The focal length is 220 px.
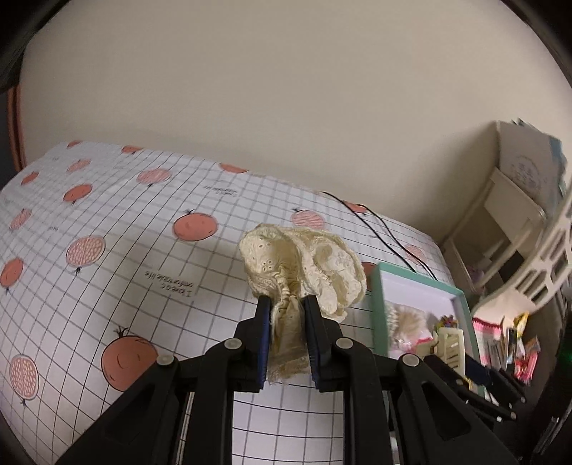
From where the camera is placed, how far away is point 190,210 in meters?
0.335

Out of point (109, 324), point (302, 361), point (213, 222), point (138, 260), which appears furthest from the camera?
point (213, 222)

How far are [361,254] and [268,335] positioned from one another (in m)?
0.327

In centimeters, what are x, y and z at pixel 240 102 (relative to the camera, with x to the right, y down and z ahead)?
(-9.8, -31.3, 40.0)

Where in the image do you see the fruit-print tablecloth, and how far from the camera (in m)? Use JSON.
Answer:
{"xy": [107, 271], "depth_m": 0.215}

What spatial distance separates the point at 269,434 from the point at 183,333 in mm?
137

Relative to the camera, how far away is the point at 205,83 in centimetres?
36.9

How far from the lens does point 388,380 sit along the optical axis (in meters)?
0.060

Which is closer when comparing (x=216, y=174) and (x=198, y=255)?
(x=198, y=255)

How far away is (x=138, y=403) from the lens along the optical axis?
0.043 m

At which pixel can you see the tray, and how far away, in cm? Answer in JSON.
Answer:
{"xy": [418, 282], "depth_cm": 33.9}

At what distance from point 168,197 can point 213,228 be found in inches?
4.49

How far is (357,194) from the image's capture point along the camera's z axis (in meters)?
0.520

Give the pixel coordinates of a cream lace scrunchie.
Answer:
[304, 265]

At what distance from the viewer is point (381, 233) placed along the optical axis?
0.446m

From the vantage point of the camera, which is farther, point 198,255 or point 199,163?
point 199,163

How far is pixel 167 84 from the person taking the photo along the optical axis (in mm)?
363

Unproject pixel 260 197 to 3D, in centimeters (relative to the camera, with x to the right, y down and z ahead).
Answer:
(-4.8, -9.3, 41.2)

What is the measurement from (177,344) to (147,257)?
0.128m

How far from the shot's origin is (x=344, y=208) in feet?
1.542
